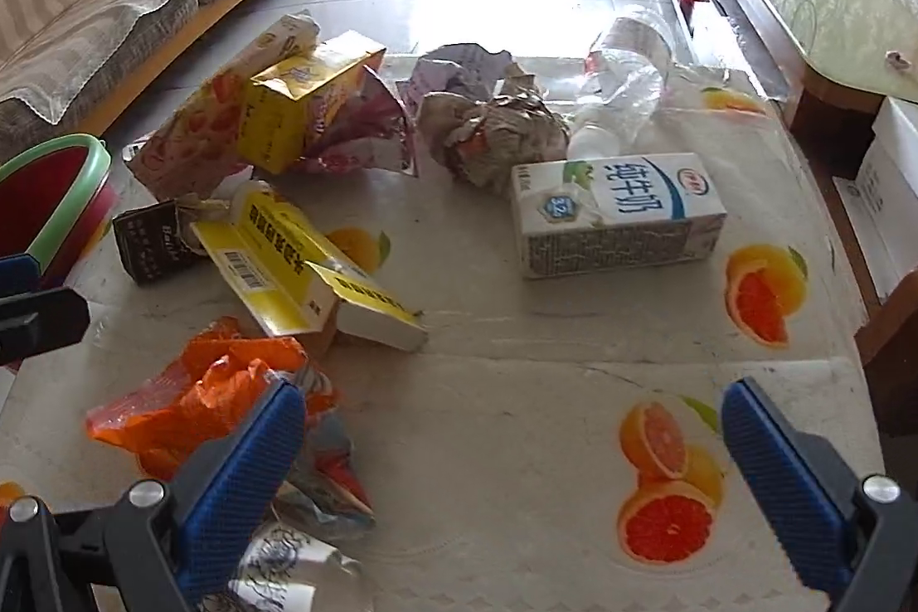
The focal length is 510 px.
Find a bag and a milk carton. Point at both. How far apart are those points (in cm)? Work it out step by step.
Bag: pixel (211, 391), depth ≈ 17.1 cm
Milk carton: pixel (618, 217), depth ≈ 25.0 cm
Gap across the image ≈ 18.6 cm
Depth gap = 25.0 − 17.1 = 7.9 cm
Total distance = √(gap across the image² + depth gap²) = √(18.6² + 7.9²) = 20.2 cm
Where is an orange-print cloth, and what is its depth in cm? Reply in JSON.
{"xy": [560, 532], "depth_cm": 18.4}
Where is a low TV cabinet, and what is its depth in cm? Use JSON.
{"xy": [792, 2], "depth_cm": 67.9}
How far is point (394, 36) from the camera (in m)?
1.462
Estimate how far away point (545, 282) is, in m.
0.272
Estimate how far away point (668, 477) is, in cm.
19.6
